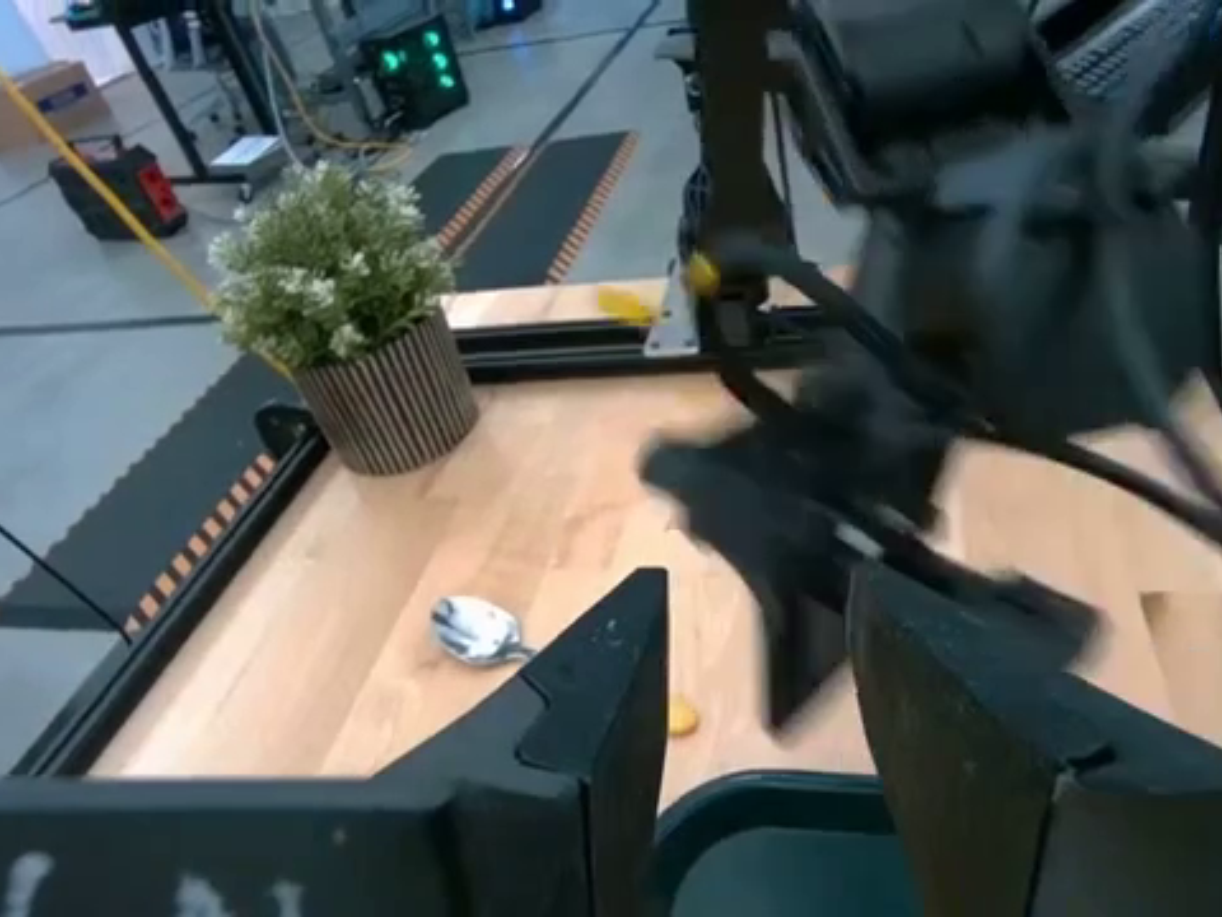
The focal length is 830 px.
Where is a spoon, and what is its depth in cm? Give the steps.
Pixel: (479, 627)
Endpoints: (436, 631), (518, 631)
Size in pixels = 518 − 436 = 82 px
Physical size ≈ 5.2 cm
Depth = focal length × physical size / size in pixels = 830 × 5.2 / 82 = 52.6 cm
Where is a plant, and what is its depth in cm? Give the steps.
Pixel: (337, 271)
Endpoints: (222, 318), (420, 219)
Size in pixels = √((420 − 222)² + (318 − 219)²) = 221 px
Physical size ≈ 16.3 cm
Depth = focal length × physical size / size in pixels = 830 × 16.3 / 221 = 61.2 cm
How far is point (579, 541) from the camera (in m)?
0.592
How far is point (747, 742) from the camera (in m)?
0.447
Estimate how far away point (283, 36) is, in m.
4.334
